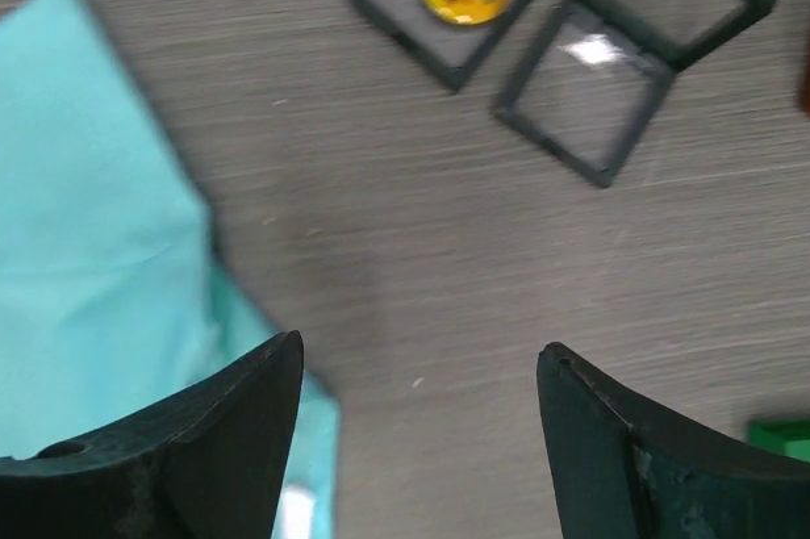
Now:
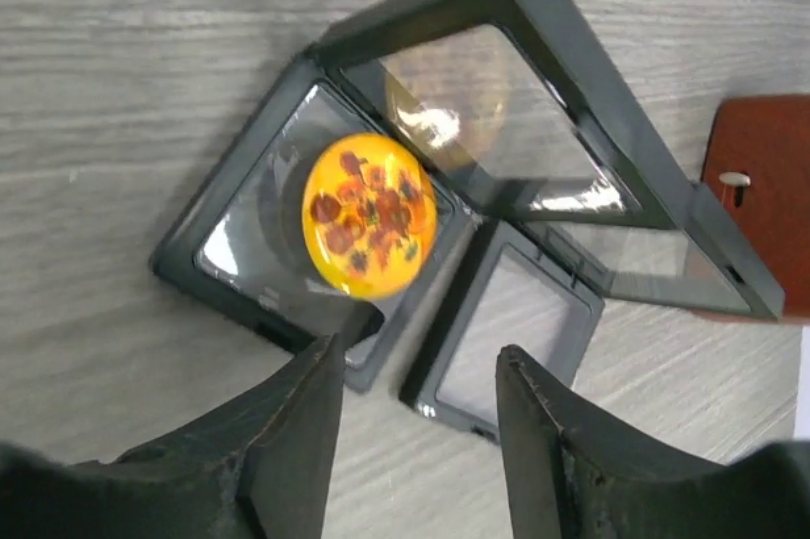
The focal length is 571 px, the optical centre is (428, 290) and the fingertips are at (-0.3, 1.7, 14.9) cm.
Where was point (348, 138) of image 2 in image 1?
out of view
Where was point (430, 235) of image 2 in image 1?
out of view
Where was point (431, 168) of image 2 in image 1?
out of view
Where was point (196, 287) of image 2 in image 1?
[368, 10]
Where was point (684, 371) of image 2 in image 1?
out of view
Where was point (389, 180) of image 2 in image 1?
out of view
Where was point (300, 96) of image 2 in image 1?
out of view
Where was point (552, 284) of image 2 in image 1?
[618, 48]
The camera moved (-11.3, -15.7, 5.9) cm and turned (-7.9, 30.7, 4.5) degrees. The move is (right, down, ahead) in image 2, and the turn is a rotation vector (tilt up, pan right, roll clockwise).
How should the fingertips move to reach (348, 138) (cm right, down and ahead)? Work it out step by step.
Same point in image 1: out of view, so can't triangulate
Depth ≈ 14.5 cm
Right of the camera = (x - centre x) * depth / focal length = (348 - 428) * 14.5 / 571 = -2.0 cm
Down from the camera = (y - centre y) * depth / focal length = (138 - 290) * 14.5 / 571 = -3.9 cm
Offset = (right, down, depth) - fingertips = (-2.0, -3.9, 14.5) - (-0.3, 1.7, 14.9) = (-1.7, -5.6, -0.4) cm
If I closed now, would that point be between the fingertips? no
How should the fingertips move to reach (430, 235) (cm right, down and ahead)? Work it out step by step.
Same point in image 1: out of view, so can't triangulate
Depth ≈ 16.5 cm
Right of the camera = (x - centre x) * depth / focal length = (430 - 428) * 16.5 / 571 = 0.1 cm
Down from the camera = (y - centre y) * depth / focal length = (235 - 290) * 16.5 / 571 = -1.6 cm
Offset = (right, down, depth) - fingertips = (0.1, -1.6, 16.5) - (-0.3, 1.7, 14.9) = (0.4, -3.3, 1.6) cm
If I closed now, would that point be between the fingertips? no
